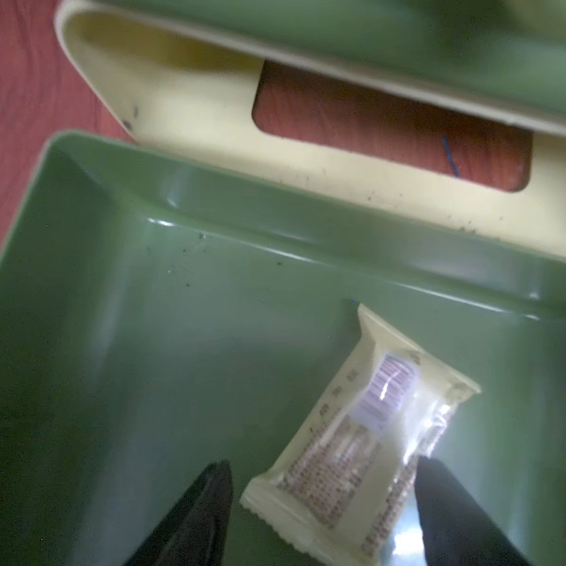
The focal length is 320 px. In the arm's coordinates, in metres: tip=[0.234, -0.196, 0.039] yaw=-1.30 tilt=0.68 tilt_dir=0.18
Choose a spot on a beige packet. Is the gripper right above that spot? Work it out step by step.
Beige packet: pixel (331, 494)
Going straight down, the gripper lands at: (323, 444)
Offset right in the image ≈ 0.004 m
Offset up in the image ≈ -0.017 m
Image right, in the arm's axes = (cos(yaw), sin(yaw)) = (cos(-1.30), sin(-1.30)) = (0.267, -0.964)
Image up, in the arm's axes = (-sin(yaw), cos(yaw)) = (0.964, 0.267)
Move = offset right × image right + offset up × image up = 0.004 × (0.267, -0.964) + (-0.017) × (0.964, 0.267) = (-0.015, -0.008) m
New position = tip + move = (0.234, -0.196) + (-0.015, -0.008) = (0.219, -0.204) m
Length of the move = √((-0.015)² + (-0.008)²) = 0.017 m
Lined up (within 0.02 m)? 0.017 < 0.02, so yes
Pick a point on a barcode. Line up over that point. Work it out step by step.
Barcode: pixel (394, 378)
Going straight down, the gripper lands at: (323, 444)
Offset right in the image ≈ 0.027 m
Offset up in the image ≈ 0.023 m
Image right, in the arm's axes = (cos(yaw), sin(yaw)) = (cos(-1.30), sin(-1.30)) = (0.267, -0.964)
Image up, in the arm's axes = (-sin(yaw), cos(yaw)) = (0.964, 0.267)
Move = offset right × image right + offset up × image up = 0.027 × (0.267, -0.964) + 0.023 × (0.964, 0.267) = (0.029, -0.020) m
New position = tip + move = (0.234, -0.196) + (0.029, -0.020) = (0.263, -0.216) m
Length of the move = √(0.029² + (-0.020)²) = 0.035 m
Lined up already (within 0.02 m)? 0.035 ≥ 0.02, so no
